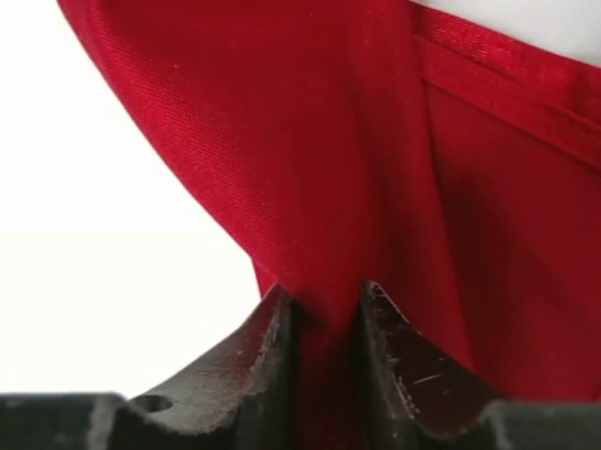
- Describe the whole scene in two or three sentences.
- A piece of red fabric runs from the top of the view down between the two dark, scuffed fingers of my gripper, and more of it spreads out on the right, where a stitched hem is visible. The background is plain and very bright white, with no other objects to be seen.
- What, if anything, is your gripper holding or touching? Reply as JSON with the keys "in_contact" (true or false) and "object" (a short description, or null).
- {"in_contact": true, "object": "red fabric"}
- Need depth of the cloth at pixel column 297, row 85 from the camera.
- Approximately 5.4 inches.
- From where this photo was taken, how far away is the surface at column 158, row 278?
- Approximately 7.5 inches.
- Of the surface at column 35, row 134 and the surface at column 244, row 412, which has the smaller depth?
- The surface at column 244, row 412.
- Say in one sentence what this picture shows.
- A close-up of red fabric with a stitched hem, bunched between two dark gripper fingers against a white background.
